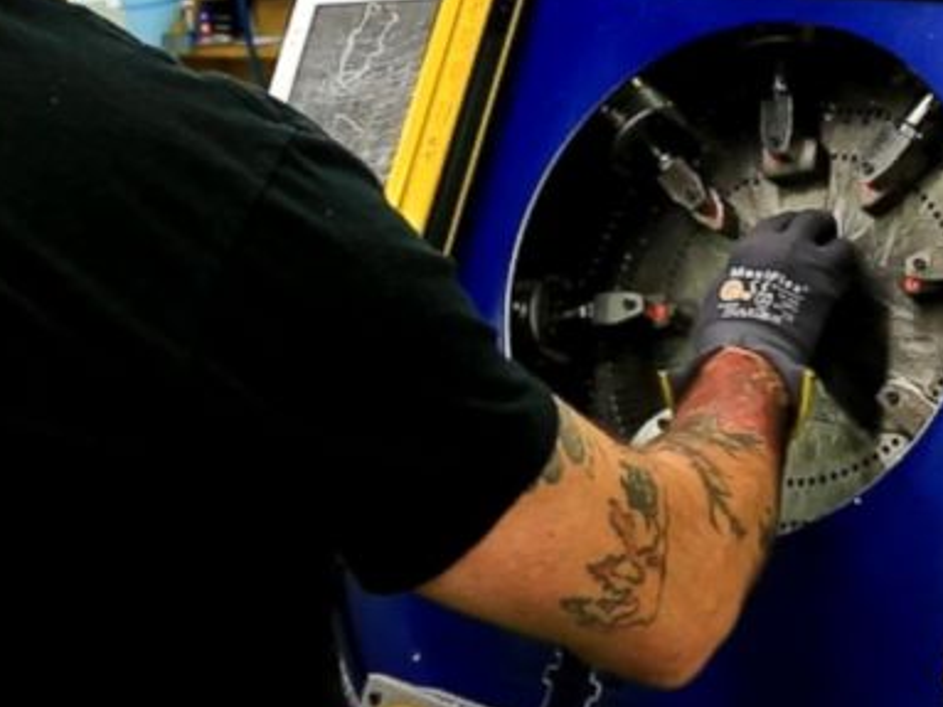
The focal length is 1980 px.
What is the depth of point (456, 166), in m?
1.33
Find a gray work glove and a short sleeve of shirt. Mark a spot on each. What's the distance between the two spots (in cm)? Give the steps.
Gray work glove: pixel (776, 296), depth ≈ 113.3 cm
Short sleeve of shirt: pixel (390, 373), depth ≈ 83.3 cm
Offset across the image ≈ 19.0 cm
Depth offset = 113.3 - 83.3 = 30.0 cm
Straight-line distance = sqrt(offset across the image^2 + depth offset^2) = sqrt(19.0^2 + 30.0^2) = 35.5 cm
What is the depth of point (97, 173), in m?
0.82
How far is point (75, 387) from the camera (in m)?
0.81
